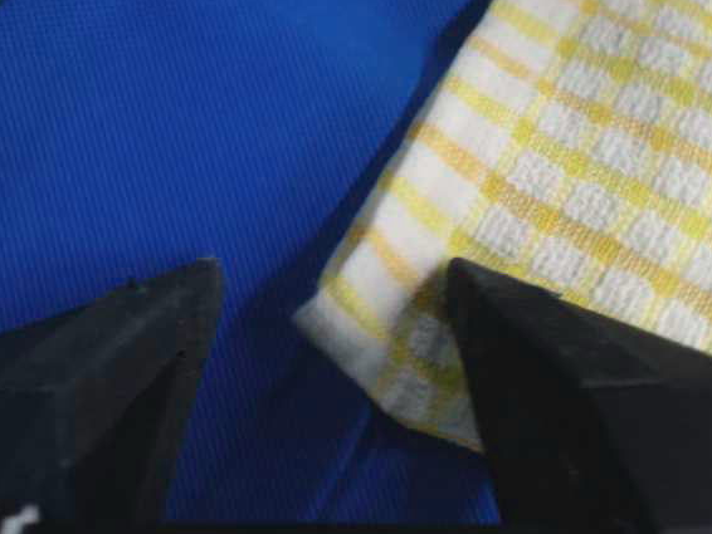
> What distance is point (176,155) from the camera at in metres?
about 0.148 m
> Report the depth value at point (674,230). Give it in metres.
about 0.154 m
> Between point (298,8) and point (156,117), what's the distance in metres?
about 0.037 m
